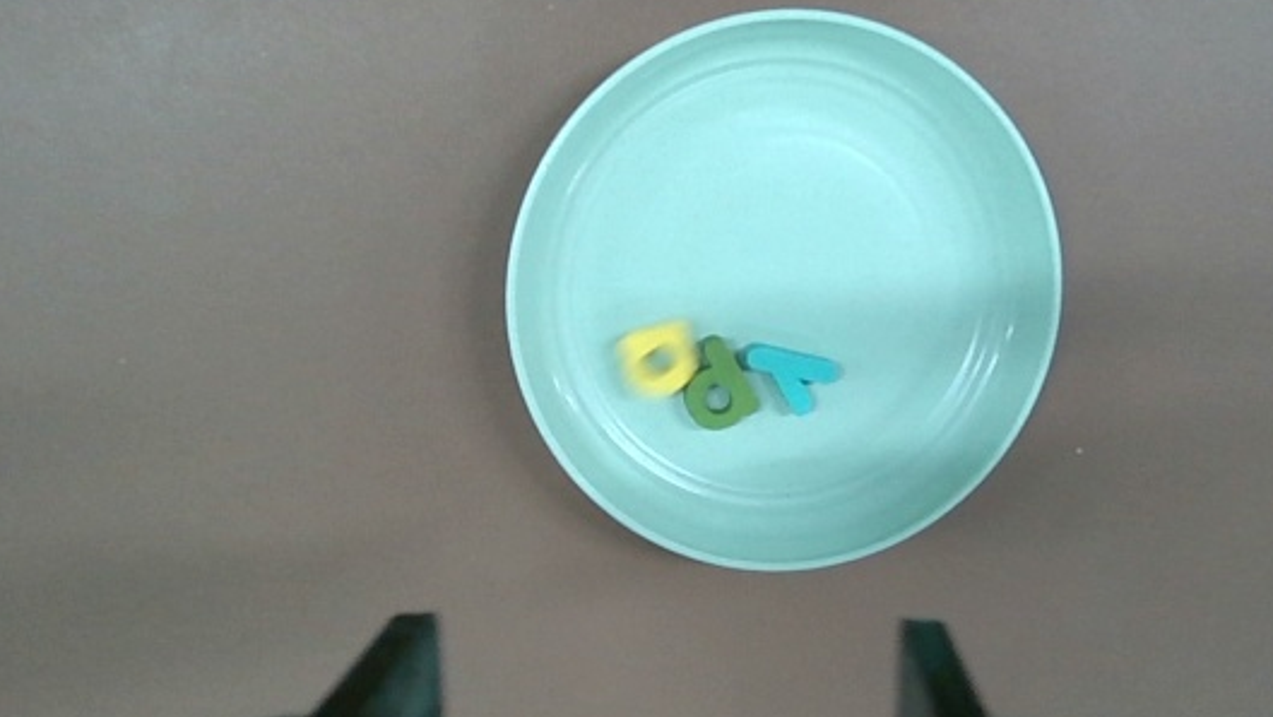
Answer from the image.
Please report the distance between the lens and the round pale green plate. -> 333 mm
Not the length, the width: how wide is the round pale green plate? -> 197 mm
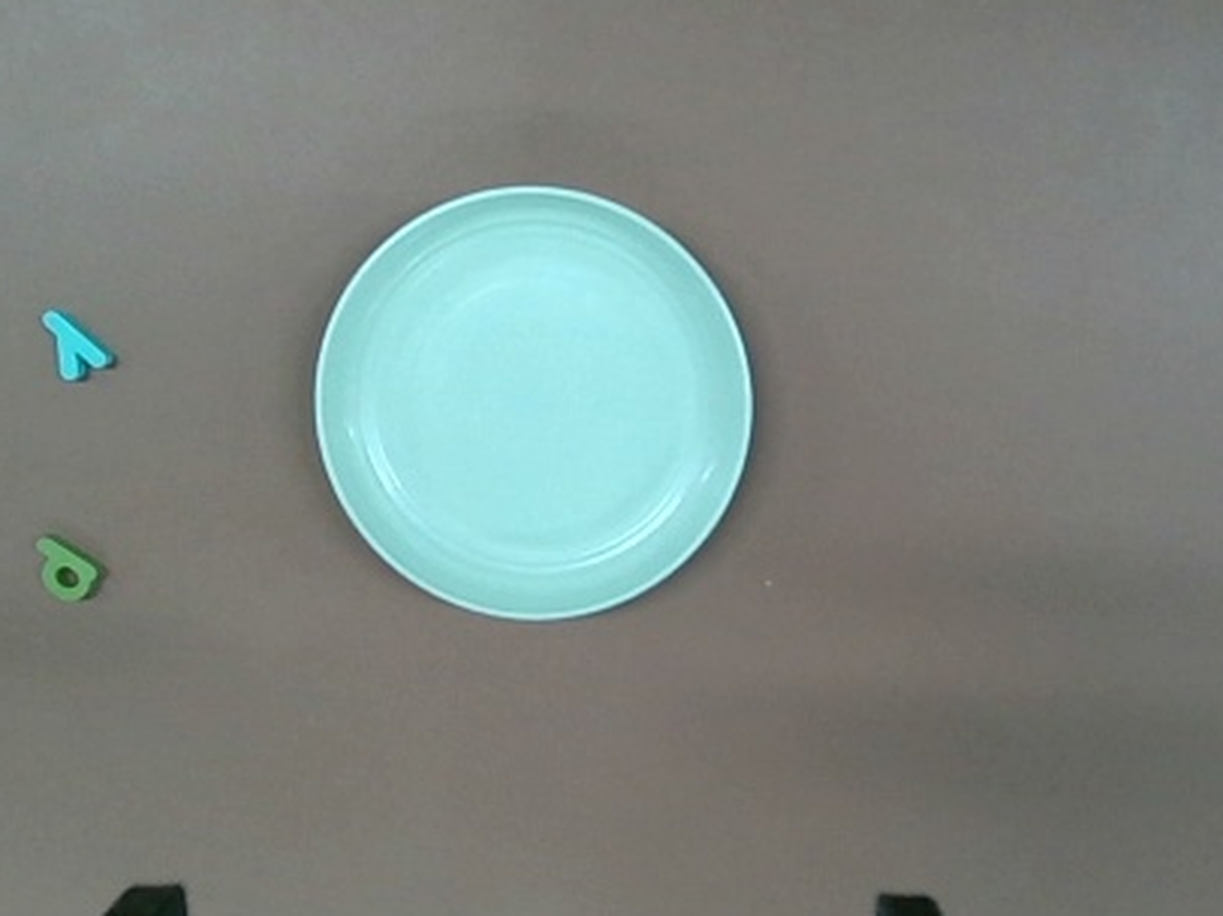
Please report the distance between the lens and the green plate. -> 551 mm
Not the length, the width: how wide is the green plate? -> 201 mm
